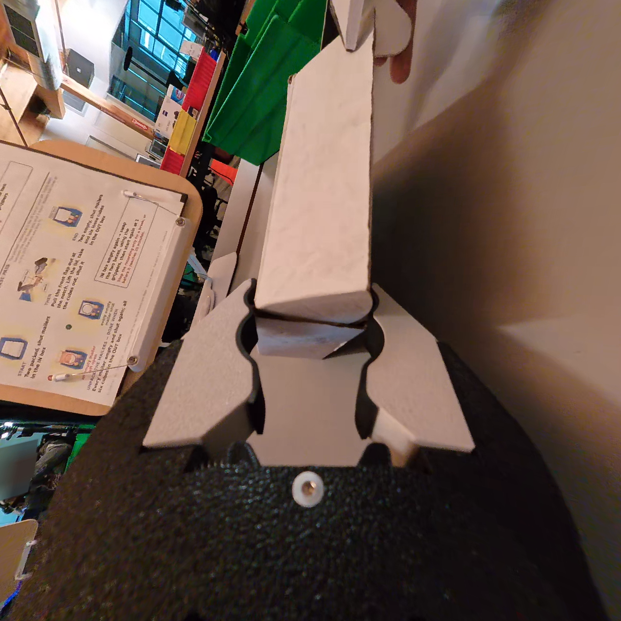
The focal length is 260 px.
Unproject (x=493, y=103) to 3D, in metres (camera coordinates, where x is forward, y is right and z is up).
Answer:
(0.157, 0.110, 0.125)

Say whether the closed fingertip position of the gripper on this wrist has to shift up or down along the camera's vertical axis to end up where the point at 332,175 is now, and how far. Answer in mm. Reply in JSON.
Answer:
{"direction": "up", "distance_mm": 40}

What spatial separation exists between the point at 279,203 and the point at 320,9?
46.6 cm

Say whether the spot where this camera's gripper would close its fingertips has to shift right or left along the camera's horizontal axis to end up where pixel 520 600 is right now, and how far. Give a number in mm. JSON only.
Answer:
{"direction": "right", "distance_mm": 31}

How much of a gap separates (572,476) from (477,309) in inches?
2.84

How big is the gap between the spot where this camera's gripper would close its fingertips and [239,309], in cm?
5.5

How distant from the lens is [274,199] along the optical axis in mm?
121

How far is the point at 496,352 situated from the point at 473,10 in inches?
9.81

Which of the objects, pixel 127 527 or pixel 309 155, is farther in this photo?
pixel 309 155

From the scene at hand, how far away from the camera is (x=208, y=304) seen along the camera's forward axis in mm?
475

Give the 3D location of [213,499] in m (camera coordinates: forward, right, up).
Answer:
(0.049, -0.018, -0.035)

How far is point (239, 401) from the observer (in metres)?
0.071

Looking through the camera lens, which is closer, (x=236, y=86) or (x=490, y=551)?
(x=490, y=551)

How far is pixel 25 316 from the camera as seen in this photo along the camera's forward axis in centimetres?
32.0

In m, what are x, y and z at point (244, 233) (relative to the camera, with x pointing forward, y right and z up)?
(0.479, -0.122, 0.142)

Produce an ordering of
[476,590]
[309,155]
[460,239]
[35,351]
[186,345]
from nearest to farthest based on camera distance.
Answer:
[476,590], [186,345], [309,155], [460,239], [35,351]

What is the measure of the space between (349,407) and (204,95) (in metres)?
2.345

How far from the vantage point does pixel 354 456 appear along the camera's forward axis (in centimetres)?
16.5

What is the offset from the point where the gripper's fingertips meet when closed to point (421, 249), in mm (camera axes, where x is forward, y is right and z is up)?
(16, 72, 25)

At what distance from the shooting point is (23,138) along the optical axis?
15.432 ft

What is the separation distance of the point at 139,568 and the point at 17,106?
7.548 metres

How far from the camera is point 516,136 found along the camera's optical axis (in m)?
0.141

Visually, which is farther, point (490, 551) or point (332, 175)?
point (332, 175)

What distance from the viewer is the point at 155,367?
0.081 meters

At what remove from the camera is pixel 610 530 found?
0.084 meters

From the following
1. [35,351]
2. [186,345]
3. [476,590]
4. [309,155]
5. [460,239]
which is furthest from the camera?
[35,351]

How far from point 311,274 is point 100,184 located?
0.423 metres
